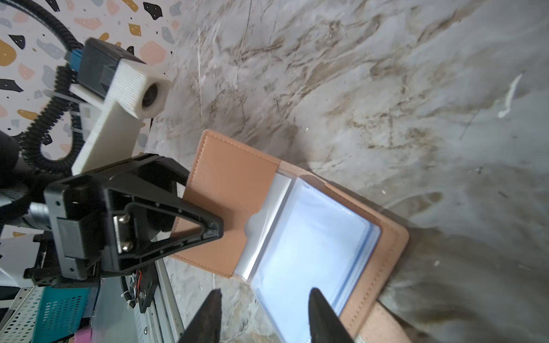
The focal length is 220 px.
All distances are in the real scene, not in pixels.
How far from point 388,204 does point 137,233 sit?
0.16m

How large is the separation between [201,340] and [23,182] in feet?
0.61

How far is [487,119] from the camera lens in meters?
0.10

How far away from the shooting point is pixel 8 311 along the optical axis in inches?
22.48

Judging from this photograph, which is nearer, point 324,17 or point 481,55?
point 481,55

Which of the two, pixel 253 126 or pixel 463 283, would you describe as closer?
pixel 463 283

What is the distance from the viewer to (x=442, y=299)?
103 mm

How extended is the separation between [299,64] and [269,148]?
7.6 centimetres

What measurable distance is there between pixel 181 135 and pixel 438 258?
39.1cm

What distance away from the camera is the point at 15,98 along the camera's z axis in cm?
45.6

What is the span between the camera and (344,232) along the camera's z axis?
0.13m

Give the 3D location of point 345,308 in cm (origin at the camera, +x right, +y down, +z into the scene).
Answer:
(3.9, 7.1, 12.1)

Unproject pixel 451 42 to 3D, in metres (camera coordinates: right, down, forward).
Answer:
(0.093, -0.063, 0.120)

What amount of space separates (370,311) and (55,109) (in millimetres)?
240

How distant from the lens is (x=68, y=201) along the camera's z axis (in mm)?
123

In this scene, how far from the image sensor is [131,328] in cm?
39.5

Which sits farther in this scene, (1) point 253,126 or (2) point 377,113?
(1) point 253,126

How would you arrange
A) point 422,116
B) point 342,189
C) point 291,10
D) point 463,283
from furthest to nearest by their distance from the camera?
point 291,10
point 342,189
point 422,116
point 463,283

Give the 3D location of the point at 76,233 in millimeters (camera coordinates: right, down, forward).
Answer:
(-122, 36, 127)

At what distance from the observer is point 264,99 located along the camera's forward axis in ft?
0.75

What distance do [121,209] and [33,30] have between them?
0.59 metres

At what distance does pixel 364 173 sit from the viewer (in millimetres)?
140

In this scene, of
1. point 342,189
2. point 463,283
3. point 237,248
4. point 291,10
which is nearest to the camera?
point 463,283
